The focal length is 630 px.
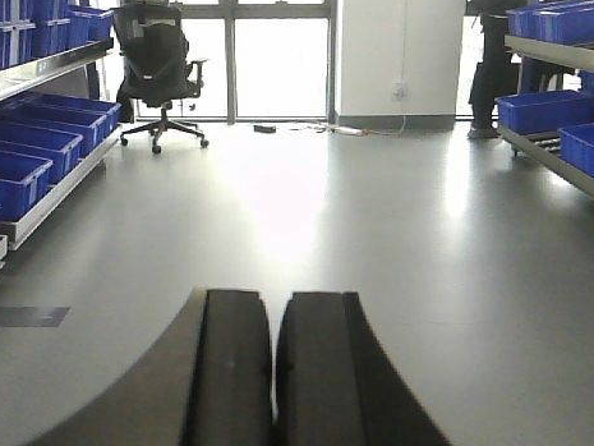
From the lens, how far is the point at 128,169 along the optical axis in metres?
3.604

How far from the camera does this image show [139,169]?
11.834 ft

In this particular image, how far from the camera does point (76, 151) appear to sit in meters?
2.818

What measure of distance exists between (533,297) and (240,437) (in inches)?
88.10

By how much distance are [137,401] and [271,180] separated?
131.81 inches

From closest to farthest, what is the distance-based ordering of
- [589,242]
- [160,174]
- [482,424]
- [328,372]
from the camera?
[328,372] < [482,424] < [589,242] < [160,174]

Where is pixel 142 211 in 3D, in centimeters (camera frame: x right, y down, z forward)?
(-72.7, -5.3, 292.7)

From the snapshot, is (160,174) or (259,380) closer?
(259,380)

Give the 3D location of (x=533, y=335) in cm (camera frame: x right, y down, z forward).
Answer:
(69.0, 32.8, 193.5)

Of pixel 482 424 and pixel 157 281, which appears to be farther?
pixel 157 281

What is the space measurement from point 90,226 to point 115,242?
229 millimetres

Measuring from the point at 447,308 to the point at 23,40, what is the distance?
1.740 m

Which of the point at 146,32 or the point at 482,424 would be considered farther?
the point at 146,32

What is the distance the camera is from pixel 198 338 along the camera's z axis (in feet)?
0.321

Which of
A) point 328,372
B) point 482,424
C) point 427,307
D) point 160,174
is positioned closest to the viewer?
point 328,372

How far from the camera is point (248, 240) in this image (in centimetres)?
260.3

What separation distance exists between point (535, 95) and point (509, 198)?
875 mm

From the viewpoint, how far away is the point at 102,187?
3267mm

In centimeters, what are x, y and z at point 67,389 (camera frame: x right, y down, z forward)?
(-59.3, 42.9, 162.3)

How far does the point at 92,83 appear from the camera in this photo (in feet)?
12.321

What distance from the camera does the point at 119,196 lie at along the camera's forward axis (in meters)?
3.131

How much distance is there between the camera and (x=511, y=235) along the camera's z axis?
267.4 centimetres
